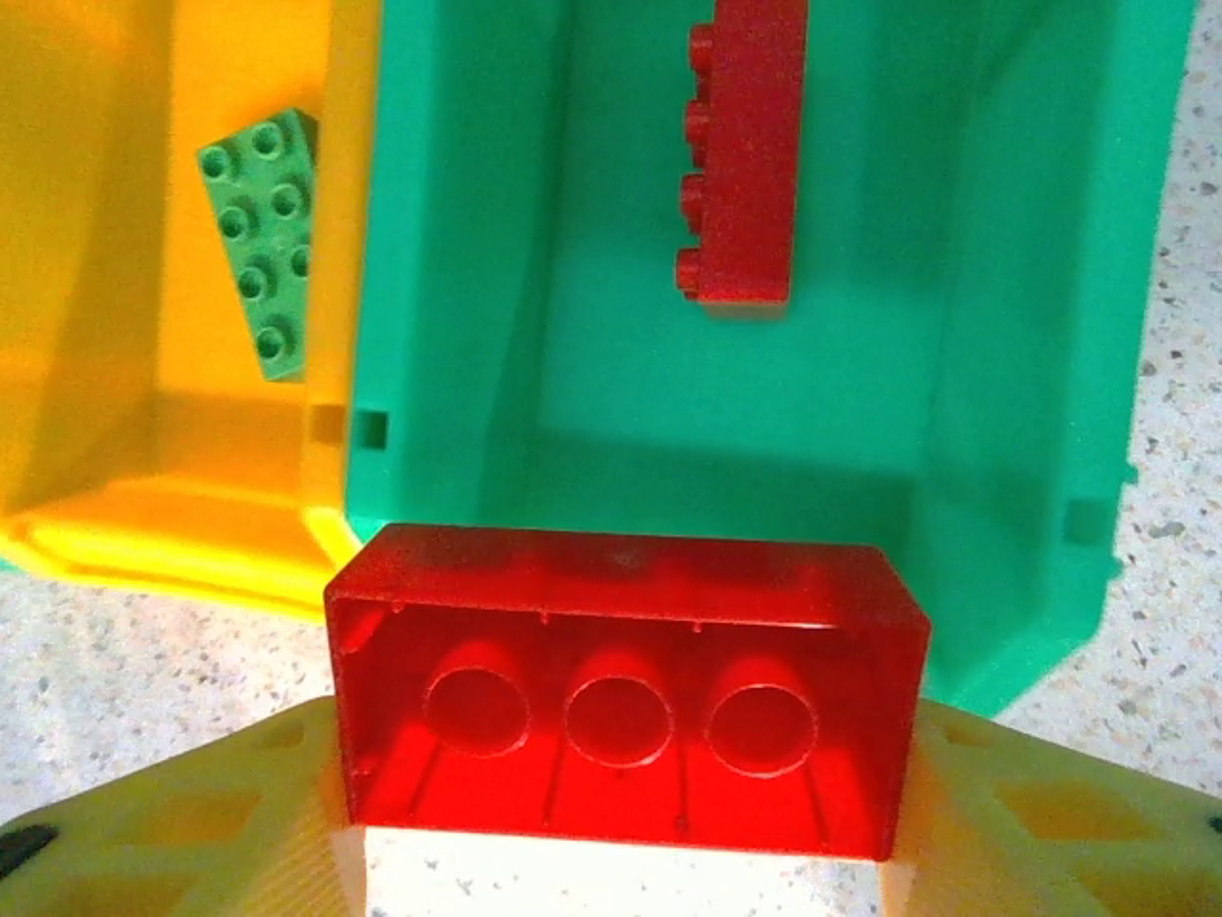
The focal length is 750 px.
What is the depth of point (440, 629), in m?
0.08
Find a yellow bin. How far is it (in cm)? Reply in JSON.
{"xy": [115, 287], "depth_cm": 20.3}
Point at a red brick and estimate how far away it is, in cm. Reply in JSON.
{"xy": [621, 698], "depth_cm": 7.6}
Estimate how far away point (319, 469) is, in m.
0.13
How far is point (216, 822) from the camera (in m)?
0.07
